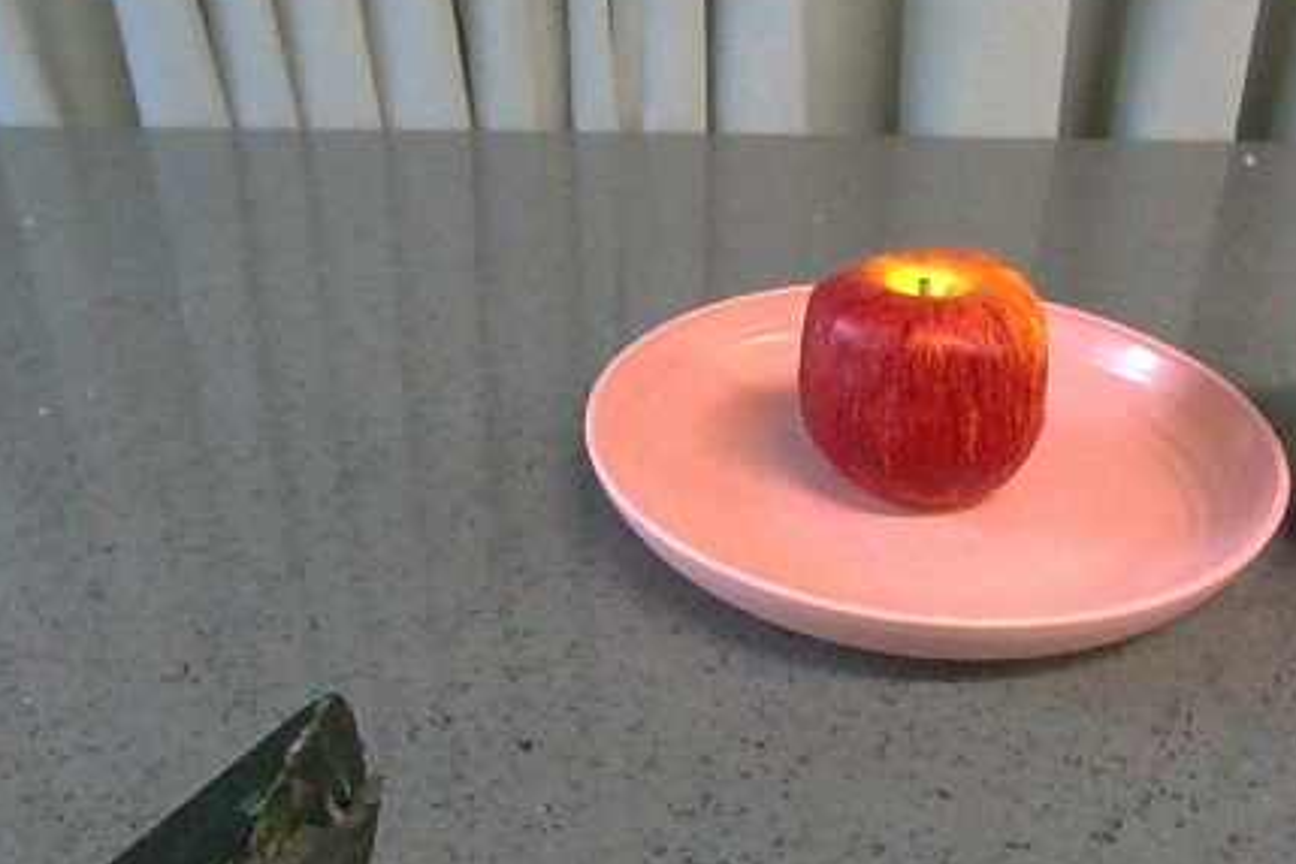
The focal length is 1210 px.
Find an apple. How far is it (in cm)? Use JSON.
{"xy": [925, 342], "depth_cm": 30.8}
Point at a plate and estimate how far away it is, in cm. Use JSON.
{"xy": [1146, 499], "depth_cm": 34.8}
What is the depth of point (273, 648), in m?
0.294
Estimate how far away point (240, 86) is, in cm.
70.1
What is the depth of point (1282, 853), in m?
0.241
